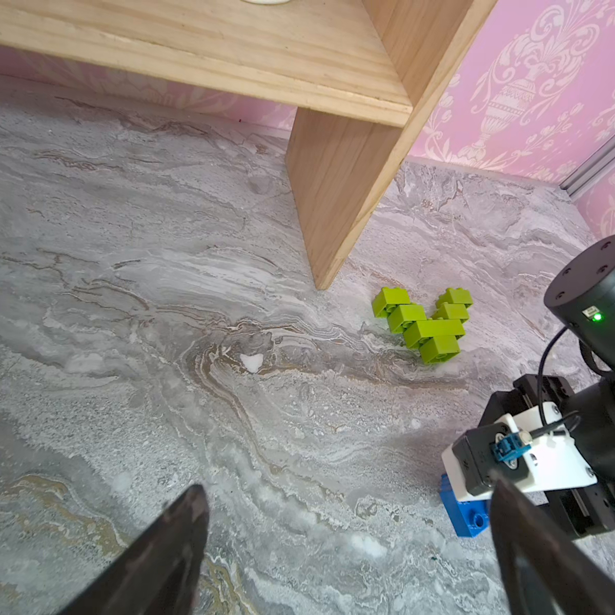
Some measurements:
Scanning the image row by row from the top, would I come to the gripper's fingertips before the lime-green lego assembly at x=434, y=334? no
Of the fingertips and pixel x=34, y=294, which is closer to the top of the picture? pixel x=34, y=294
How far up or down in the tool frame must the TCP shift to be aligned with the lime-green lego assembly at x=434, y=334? down 11.7 centimetres
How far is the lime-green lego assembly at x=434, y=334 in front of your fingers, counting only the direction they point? 26.8 centimetres
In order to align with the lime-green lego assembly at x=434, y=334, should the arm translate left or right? right
